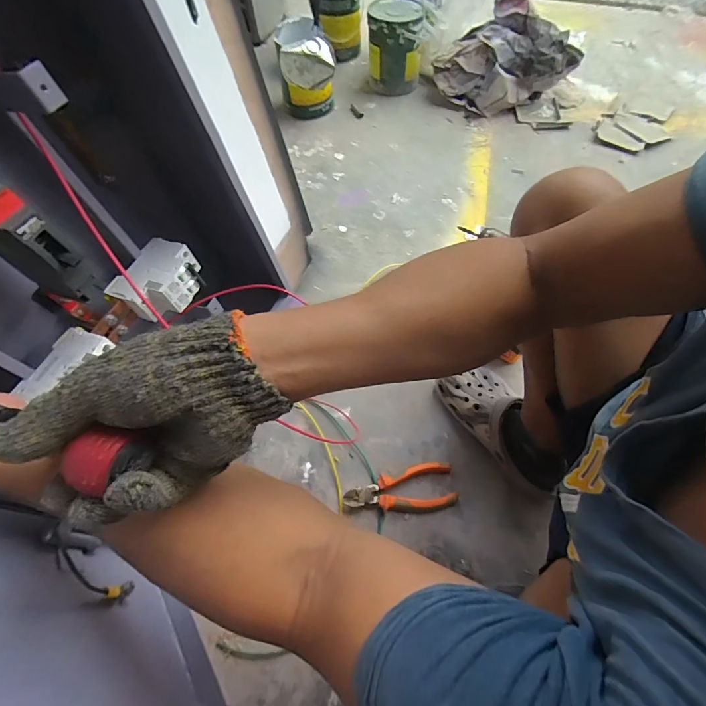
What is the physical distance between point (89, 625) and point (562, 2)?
2.594 m

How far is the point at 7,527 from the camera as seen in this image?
298 mm

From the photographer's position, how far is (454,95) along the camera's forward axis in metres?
1.162

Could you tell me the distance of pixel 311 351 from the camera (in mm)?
235

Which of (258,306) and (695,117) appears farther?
(695,117)

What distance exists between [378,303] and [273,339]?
71mm

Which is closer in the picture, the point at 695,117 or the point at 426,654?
the point at 426,654

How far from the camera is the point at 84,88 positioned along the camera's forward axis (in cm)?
38.8

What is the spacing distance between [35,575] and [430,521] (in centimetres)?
48.6

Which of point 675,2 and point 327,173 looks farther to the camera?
point 675,2

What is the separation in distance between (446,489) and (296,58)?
111.2 cm

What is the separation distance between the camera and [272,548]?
0.258 meters

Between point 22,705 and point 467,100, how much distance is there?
4.751 ft

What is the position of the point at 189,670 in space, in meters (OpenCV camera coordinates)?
(-0.147, 0.287, 0.372)

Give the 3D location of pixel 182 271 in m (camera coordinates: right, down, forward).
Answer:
(-0.181, -0.088, 0.421)

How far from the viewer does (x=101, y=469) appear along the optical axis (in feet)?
0.690

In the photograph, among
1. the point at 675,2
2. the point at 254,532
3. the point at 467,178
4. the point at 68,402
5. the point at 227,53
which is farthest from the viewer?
the point at 675,2

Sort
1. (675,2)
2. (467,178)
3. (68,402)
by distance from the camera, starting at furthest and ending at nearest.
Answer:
(675,2), (467,178), (68,402)

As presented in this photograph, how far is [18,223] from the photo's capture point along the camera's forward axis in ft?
0.934

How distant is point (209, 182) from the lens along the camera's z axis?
47.7 cm

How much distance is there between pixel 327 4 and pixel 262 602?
5.199 ft

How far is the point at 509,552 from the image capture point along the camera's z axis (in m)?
0.593

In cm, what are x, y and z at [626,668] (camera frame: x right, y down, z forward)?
(10.7, 12.3, 15.1)
